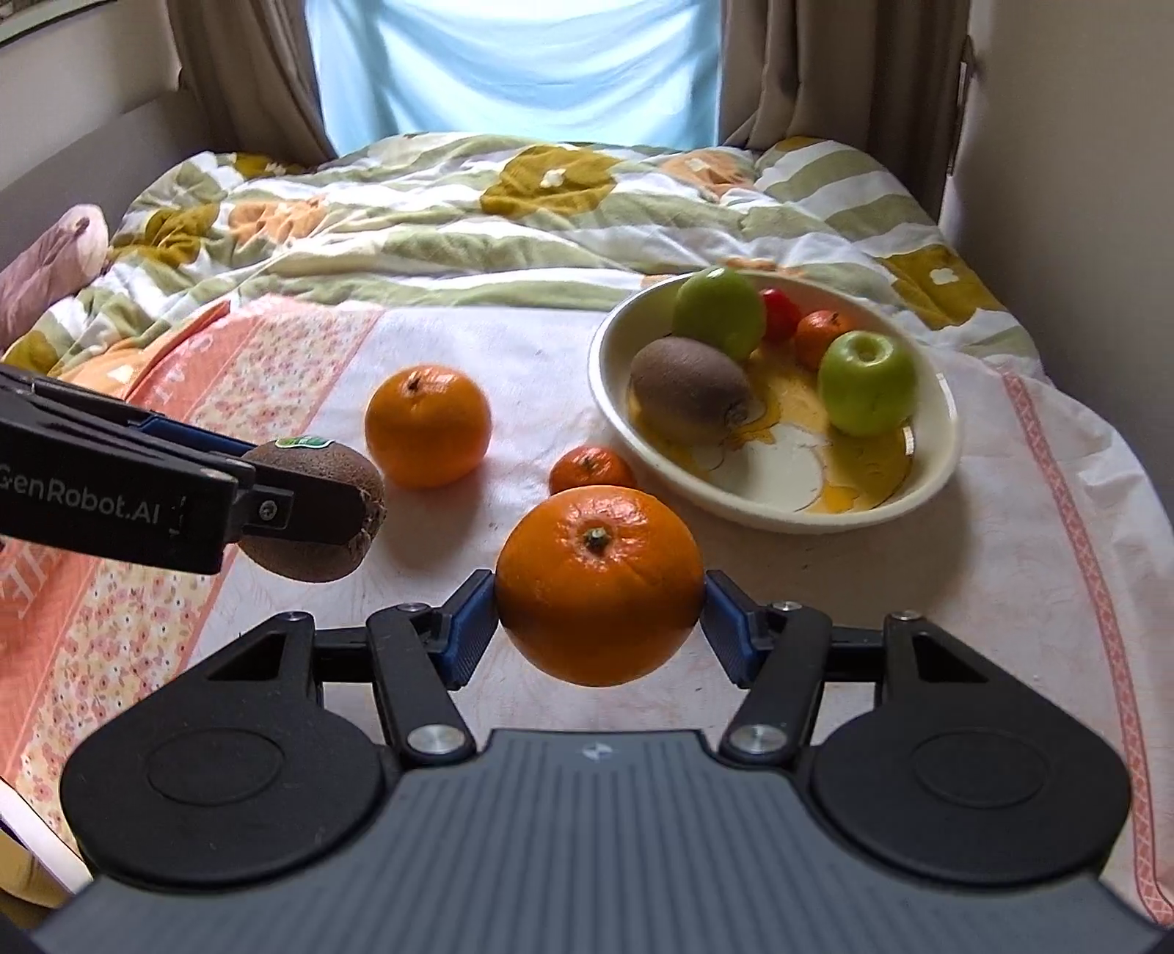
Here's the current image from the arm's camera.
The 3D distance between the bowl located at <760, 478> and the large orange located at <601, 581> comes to 6 in.
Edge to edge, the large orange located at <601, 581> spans 2 in.
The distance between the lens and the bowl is 10 in.
